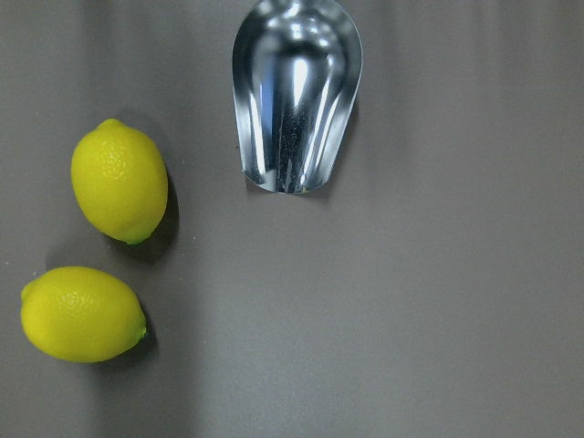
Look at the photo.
If I'm looking through this camera, how far away is the spot at 190,314?

14.2 inches

If I'm looking through this camera, how far away is the spot at 451,155?

14.2 inches

If I'm looking through this camera, how far away is the spot at 197,233?

14.1 inches

If I'm looking through this camera, how far away is the spot at 305,16?

12.1 inches

If I'm looking through this camera, how far away is the spot at 110,322?

12.1 inches

